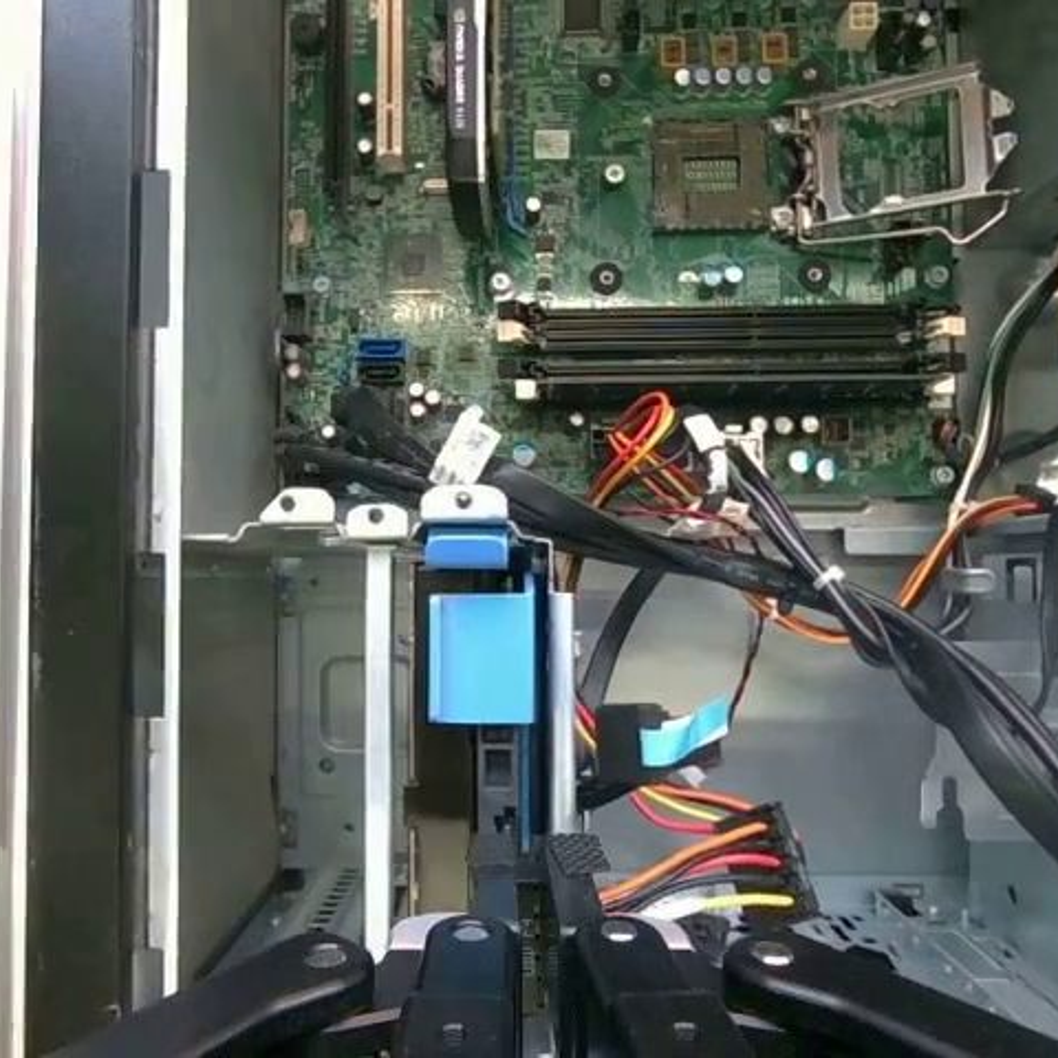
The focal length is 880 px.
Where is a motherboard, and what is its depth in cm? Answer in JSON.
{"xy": [545, 230], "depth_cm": 32.3}
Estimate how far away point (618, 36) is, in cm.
32.4
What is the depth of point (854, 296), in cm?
31.6
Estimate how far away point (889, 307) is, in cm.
30.7
